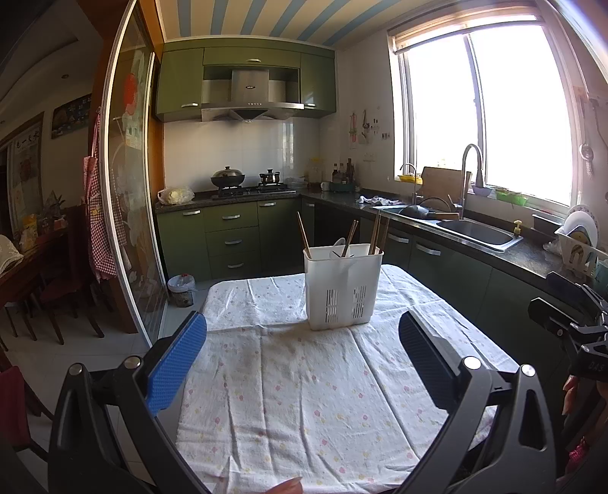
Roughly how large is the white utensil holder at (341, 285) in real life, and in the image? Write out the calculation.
True size ≈ 16.3 cm
Edges: (342, 245), (346, 325)
Apparent size = √((346 − 342)² + (325 − 245)²) = 80 px
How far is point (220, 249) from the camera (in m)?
1.944
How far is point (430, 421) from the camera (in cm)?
22.5
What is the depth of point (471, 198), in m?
1.094
